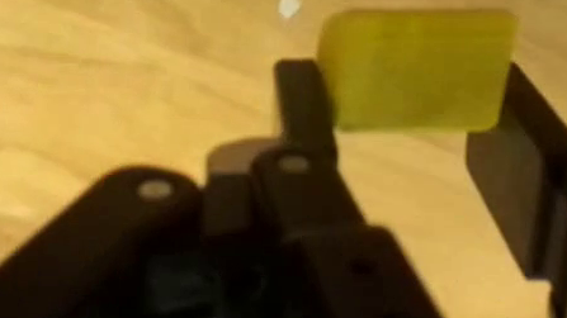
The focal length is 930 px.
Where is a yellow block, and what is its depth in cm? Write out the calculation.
Position in the image: (412, 63)
Edge pixels: (321, 70), (509, 70)
Span in pixels = 509 - 321 = 188 px
Physical span ~ 3.1 cm
Depth = focal length * physical span / span in pixels = 930 * 3.1 / 188 = 15.3 cm
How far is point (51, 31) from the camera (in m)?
0.234
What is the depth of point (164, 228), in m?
0.111
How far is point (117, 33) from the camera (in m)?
0.231
